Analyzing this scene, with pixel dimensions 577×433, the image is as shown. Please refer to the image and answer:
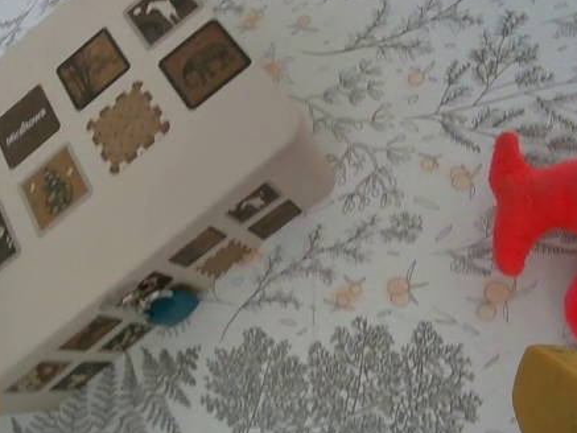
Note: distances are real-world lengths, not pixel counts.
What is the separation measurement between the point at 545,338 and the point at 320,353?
11.0 centimetres

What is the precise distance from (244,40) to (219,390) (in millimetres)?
230

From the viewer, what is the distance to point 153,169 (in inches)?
9.79

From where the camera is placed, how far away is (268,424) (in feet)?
0.937

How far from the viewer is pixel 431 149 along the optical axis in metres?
0.298

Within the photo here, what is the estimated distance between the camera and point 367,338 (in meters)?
0.282

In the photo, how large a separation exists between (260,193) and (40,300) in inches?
4.76

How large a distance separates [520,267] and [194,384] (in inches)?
7.31

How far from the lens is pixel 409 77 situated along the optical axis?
1.027 ft

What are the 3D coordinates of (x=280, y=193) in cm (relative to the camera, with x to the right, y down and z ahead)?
(-0.4, -1.2, 27.2)

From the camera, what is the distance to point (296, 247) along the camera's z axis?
307 millimetres

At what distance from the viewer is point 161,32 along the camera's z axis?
0.270 metres

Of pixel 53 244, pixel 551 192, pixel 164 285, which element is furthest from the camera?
pixel 164 285

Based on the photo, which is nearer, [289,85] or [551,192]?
[551,192]

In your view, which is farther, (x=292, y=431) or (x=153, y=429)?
(x=153, y=429)

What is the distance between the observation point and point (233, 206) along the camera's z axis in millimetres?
248

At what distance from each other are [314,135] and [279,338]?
123 millimetres

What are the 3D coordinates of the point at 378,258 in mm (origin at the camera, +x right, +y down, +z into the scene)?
(49, 22, 291)

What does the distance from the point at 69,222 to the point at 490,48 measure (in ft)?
0.831

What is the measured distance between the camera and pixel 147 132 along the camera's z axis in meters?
0.255

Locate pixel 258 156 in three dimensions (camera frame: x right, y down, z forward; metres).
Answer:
(-0.014, -0.027, 0.235)

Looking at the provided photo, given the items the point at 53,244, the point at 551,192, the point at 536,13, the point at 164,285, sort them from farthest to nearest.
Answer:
the point at 536,13
the point at 164,285
the point at 53,244
the point at 551,192
